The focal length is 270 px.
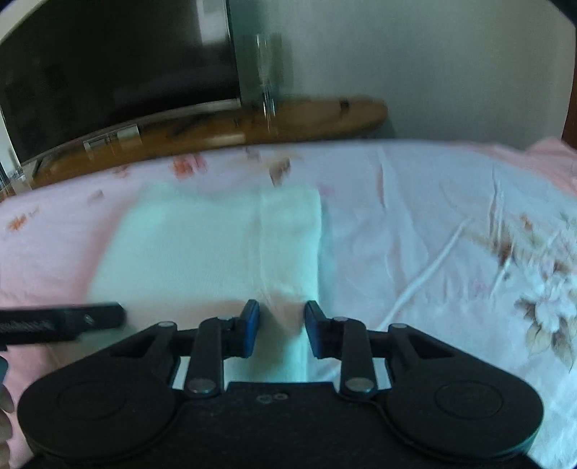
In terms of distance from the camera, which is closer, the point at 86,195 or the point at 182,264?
the point at 182,264

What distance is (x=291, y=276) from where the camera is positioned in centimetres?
16.3

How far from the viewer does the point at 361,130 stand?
707 mm

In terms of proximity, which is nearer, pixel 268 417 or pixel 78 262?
pixel 268 417

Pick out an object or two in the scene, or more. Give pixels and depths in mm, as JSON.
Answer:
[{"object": "dark TV", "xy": [108, 72], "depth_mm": 620}, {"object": "garment", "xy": [202, 245], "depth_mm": 186}]

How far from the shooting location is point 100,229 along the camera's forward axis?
11.54 inches

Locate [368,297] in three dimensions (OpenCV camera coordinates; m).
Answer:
(0.067, 0.041, 0.202)

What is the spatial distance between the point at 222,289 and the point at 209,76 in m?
0.771

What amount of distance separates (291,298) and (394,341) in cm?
7.8

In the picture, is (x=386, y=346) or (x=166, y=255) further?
(x=166, y=255)

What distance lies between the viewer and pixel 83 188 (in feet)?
1.280

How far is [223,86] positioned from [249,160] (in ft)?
1.640

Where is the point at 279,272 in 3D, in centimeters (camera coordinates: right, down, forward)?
(-0.3, 1.7, 16.5)

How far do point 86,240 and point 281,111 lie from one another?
75.4 cm

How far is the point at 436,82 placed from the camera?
0.834m

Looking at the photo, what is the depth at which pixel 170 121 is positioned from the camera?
850mm

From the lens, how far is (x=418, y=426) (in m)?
0.040

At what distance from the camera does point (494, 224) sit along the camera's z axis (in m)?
0.250
